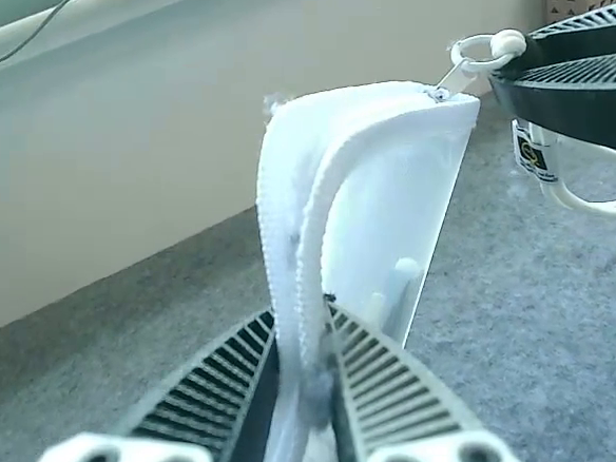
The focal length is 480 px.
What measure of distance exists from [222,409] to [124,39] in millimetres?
579

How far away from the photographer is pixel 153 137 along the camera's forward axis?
633 millimetres

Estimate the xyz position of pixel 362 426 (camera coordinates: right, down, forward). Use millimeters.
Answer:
(10, 34, 84)

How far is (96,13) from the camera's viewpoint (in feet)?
1.687

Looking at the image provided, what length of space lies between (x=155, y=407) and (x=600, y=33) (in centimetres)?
22.2

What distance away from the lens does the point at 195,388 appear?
9.1 cm

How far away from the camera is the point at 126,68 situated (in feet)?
1.908

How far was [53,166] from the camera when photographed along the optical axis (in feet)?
1.958

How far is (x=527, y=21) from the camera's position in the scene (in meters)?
0.835

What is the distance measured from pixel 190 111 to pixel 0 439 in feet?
1.429

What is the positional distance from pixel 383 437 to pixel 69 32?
56.7cm

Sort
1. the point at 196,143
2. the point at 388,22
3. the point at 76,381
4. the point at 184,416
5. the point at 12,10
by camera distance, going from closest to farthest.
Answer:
the point at 184,416 < the point at 12,10 < the point at 76,381 < the point at 196,143 < the point at 388,22

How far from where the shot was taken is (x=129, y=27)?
0.559m

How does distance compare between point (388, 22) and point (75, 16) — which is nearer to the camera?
point (75, 16)

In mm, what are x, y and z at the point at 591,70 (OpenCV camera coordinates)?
(111, -63, 186)

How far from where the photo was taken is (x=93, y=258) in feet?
2.193

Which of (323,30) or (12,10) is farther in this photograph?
(323,30)
